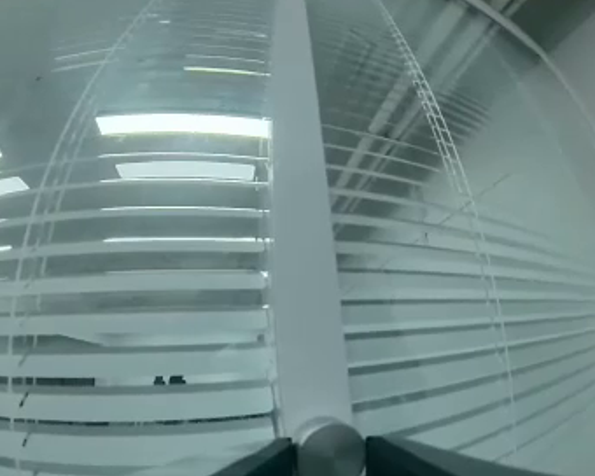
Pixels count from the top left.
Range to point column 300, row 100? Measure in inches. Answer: 6.1
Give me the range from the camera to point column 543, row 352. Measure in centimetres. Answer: 17.6
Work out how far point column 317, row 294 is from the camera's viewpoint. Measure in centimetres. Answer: 11.3
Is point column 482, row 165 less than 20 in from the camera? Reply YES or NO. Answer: YES
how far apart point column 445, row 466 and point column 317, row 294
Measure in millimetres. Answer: 82
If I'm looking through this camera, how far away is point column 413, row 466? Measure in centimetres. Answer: 5.3
